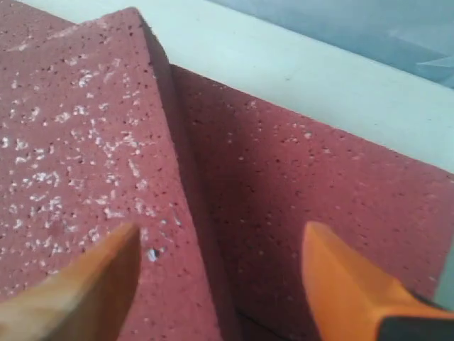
Is the brick at (x=279, y=170) sitting left or right of the fingertips? Format: JSON -> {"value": "right"}
distance camera the brick at (x=279, y=170)
In meters, please. Format: JSON -> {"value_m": 0.209}
